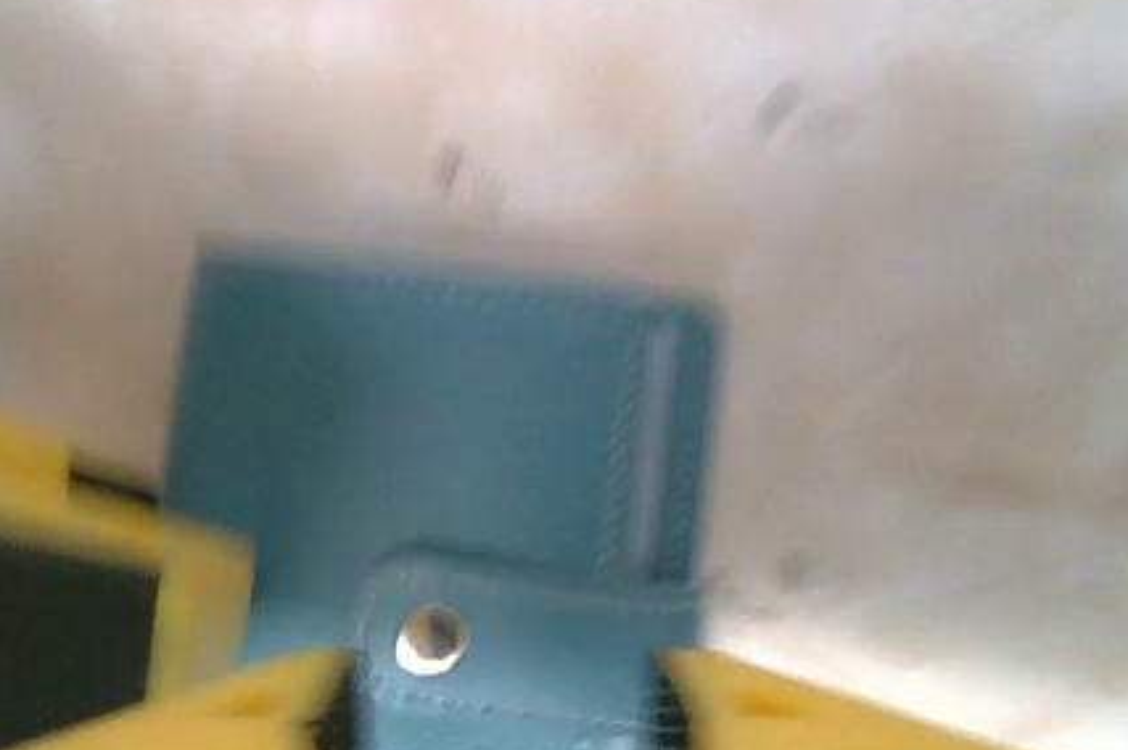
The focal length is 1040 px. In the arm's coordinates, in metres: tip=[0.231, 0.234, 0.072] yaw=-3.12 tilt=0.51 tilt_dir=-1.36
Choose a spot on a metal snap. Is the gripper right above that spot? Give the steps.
Metal snap: pixel (434, 635)
Going straight down, the gripper lands at: (547, 579)
Gap right in the picture ≈ -0.016 m
Gap up in the picture ≈ -0.008 m
Picture right, in the arm's axes = (cos(yaw), sin(yaw)) = (cos(-3.12), sin(-3.12)) = (-1.000, -0.022)
Picture up, in the arm's axes = (-sin(yaw), cos(yaw)) = (0.022, -1.000)
Move = gap right * picture right + gap up * picture up = -0.016 * (-1.000, -0.022) + (-0.008) * (0.022, -1.000) = (0.016, 0.008) m
Target = tip + move = (0.231, 0.234) + (0.016, 0.008) = (0.247, 0.242) m
Distance to move = sqrt(0.016^2 + 0.008^2) = 0.018 m
Lined up (within 0.02 m)? 0.018 < 0.02, so yes
